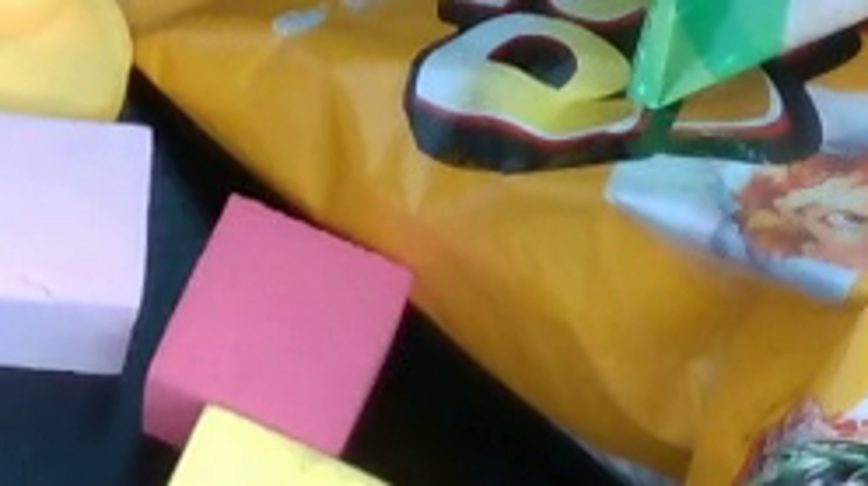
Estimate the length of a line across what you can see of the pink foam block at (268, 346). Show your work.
Real size ≈ 3.7 cm
Opposite edges: (179, 307), (368, 391)
Size in pixels = √((368 − 179)² + (391 − 307)²) = 207 px
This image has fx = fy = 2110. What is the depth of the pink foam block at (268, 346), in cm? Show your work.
Distance = focal length × real size ÷ size in pixels = 2110 × 3.7 ÷ 207 = 37.7 cm
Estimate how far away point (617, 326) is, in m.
0.339
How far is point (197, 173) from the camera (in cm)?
42.5
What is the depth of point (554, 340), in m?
0.353
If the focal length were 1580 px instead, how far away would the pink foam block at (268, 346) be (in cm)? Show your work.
Distance = focal length × real size ÷ size in pixels = 1580 × 3.7 ÷ 207 = 28.2 cm
